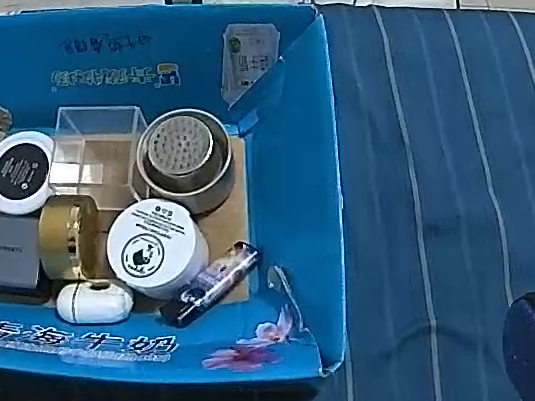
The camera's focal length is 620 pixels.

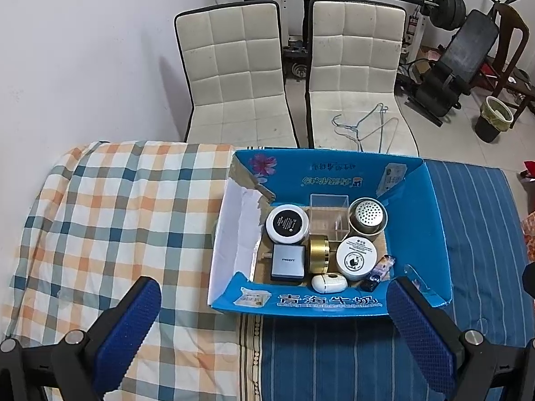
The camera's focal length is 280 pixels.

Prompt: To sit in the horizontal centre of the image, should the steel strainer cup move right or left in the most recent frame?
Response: Left

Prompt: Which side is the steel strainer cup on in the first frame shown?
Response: Left

